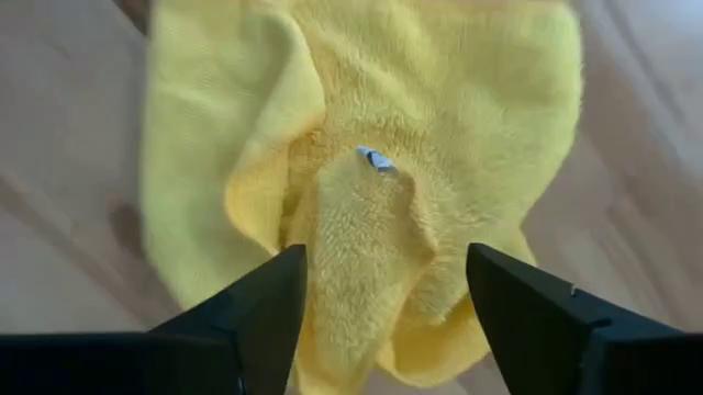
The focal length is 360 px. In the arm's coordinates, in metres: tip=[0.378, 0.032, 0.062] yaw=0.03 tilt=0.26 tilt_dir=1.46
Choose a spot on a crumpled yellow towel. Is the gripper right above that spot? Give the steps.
Crumpled yellow towel: pixel (363, 219)
Going straight down, the gripper lands at: (381, 236)
Offset right in the image ≈ -0.007 m
Offset up in the image ≈ 0.007 m
Image right, in the arm's axes = (cos(yaw), sin(yaw)) = (cos(0.03), sin(0.03)) = (1.000, 0.030)
Image up, in the arm's axes = (-sin(yaw), cos(yaw)) = (-0.030, 1.000)
Move = offset right * image right + offset up * image up = -0.007 * (1.000, 0.030) + 0.007 * (-0.030, 1.000) = (-0.007, 0.007) m
Goal = tip + move = (0.378, 0.032) + (-0.007, 0.007) = (0.371, 0.039) m
Distance to move = sqrt((-0.007)^2 + 0.007^2) = 0.010 m
Lined up (within 0.02 m)? 0.010 < 0.02, so yes
